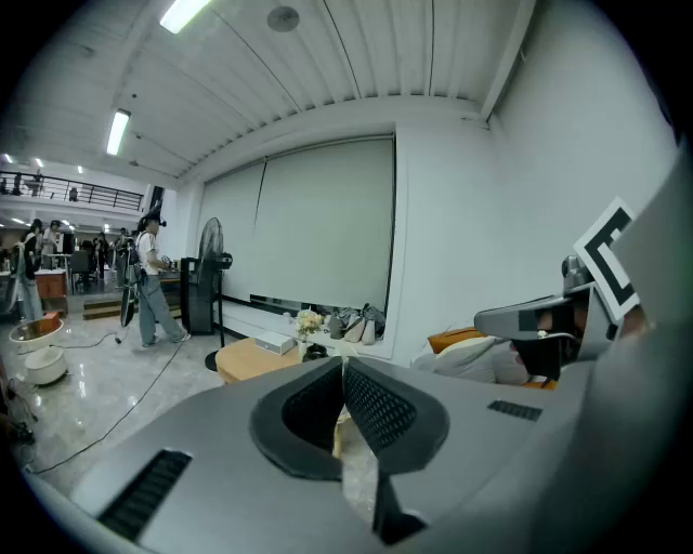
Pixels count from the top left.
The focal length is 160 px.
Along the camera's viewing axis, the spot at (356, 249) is 62.7 in out.
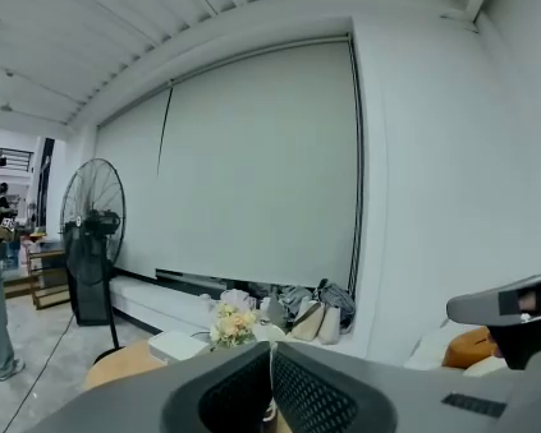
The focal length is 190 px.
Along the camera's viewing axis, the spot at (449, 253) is 29.7 in out.
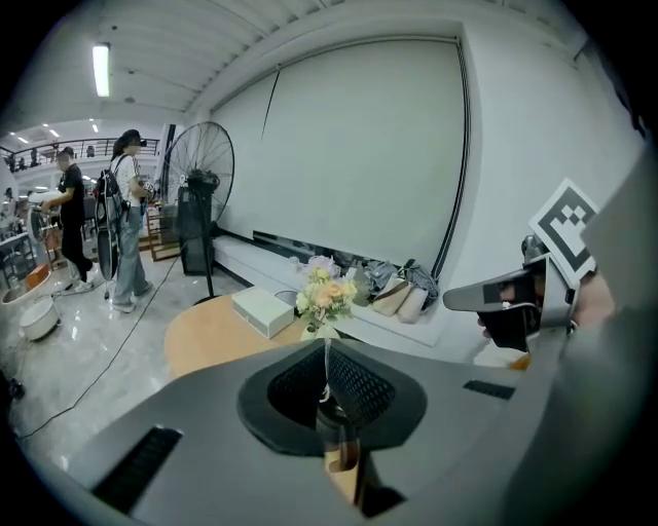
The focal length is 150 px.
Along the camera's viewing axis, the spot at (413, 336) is 32.7 in out.
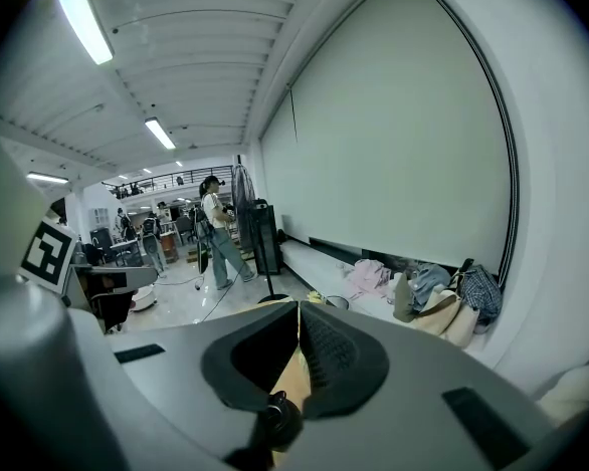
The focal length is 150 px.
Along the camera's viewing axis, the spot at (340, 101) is 35.1 in out.
